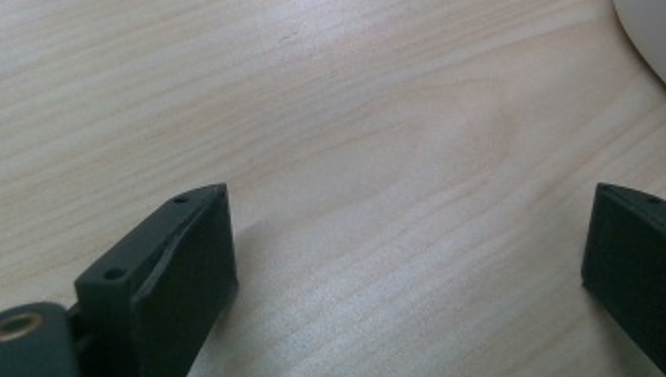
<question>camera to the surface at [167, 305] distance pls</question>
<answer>7.0 centimetres</answer>
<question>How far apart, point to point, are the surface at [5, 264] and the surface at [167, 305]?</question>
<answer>7.4 centimetres</answer>
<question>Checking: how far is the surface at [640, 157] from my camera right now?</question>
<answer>12.0 centimetres</answer>
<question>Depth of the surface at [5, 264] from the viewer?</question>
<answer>11.7 centimetres</answer>
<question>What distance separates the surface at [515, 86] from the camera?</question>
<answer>13.3 centimetres</answer>
